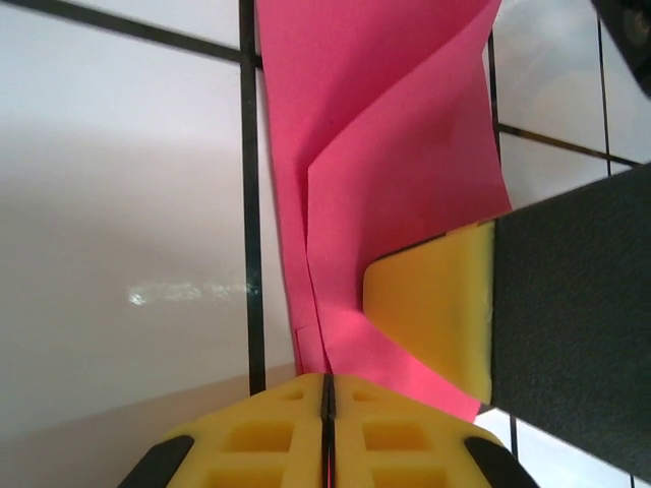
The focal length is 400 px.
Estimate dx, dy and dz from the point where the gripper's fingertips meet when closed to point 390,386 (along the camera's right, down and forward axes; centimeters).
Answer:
(1.7, 0.5, 1.8)

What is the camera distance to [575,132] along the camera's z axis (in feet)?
0.612

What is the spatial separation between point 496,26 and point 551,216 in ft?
0.414

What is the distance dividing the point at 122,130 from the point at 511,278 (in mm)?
78

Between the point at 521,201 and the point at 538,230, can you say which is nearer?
the point at 538,230

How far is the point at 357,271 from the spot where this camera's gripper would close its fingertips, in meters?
0.032

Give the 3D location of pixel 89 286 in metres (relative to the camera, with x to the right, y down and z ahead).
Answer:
(-0.043, 0.007, 0.074)

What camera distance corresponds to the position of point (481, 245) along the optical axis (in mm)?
73

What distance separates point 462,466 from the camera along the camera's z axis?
5.7 cm

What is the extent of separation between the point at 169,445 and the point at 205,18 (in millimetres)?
86

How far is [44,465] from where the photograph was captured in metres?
0.068

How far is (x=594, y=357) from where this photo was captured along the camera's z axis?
0.189ft

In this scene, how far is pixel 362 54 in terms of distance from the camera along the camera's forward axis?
0.114m

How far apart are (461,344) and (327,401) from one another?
1.11 inches

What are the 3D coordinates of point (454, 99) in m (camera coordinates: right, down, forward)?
(0.044, -0.049, 0.134)

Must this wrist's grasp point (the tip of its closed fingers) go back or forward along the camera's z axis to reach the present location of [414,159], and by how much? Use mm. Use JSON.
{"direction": "forward", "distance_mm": 29}

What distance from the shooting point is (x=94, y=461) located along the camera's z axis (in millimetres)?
72

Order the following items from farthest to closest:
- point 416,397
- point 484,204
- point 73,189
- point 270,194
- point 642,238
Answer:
point 484,204, point 416,397, point 270,194, point 73,189, point 642,238

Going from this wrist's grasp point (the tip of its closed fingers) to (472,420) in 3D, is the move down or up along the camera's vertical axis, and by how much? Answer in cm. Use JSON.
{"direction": "down", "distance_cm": 2.2}

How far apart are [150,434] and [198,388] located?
1.2cm

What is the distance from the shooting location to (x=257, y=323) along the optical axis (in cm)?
9.2

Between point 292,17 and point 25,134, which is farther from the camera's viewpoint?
point 292,17

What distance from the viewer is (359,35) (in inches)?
4.46

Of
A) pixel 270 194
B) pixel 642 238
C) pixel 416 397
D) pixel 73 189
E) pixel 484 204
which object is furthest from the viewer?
pixel 484 204

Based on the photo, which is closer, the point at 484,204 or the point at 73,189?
the point at 73,189

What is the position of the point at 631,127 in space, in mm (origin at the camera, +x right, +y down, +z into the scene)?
(174, -67, 225)
